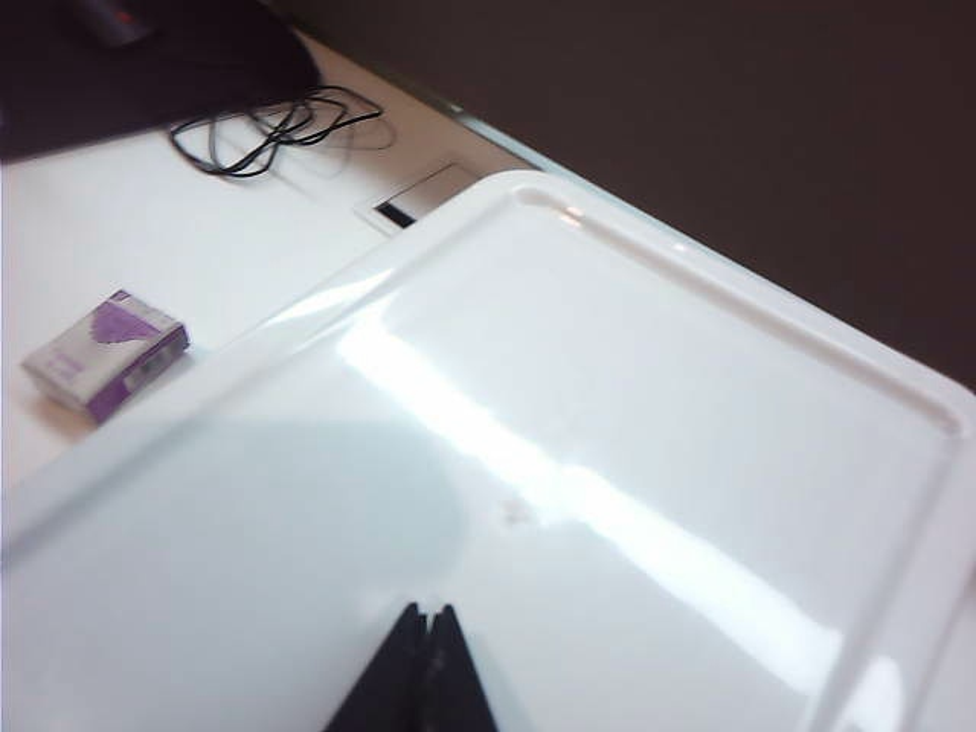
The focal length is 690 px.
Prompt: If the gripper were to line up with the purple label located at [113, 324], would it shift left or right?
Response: left

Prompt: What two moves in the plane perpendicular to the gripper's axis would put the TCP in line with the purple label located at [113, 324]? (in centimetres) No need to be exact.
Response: 23 centimetres to the left; 12 centimetres down

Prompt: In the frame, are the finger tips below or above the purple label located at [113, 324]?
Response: below

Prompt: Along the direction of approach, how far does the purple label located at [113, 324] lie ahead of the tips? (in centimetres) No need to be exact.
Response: 30 centimetres

